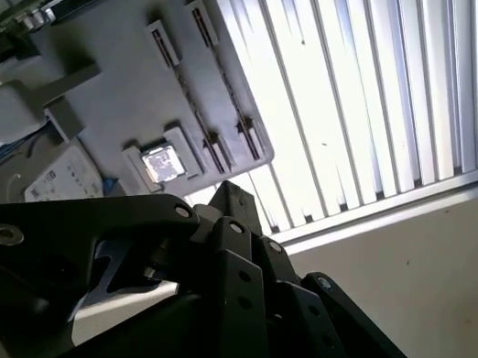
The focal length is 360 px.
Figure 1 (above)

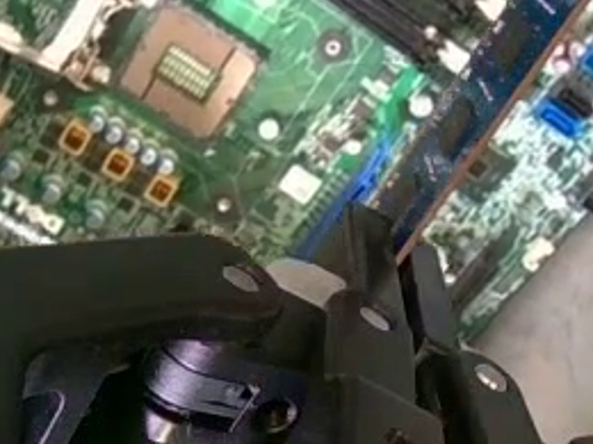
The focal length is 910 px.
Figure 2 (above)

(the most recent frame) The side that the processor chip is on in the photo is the left.
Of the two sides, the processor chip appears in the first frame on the left.
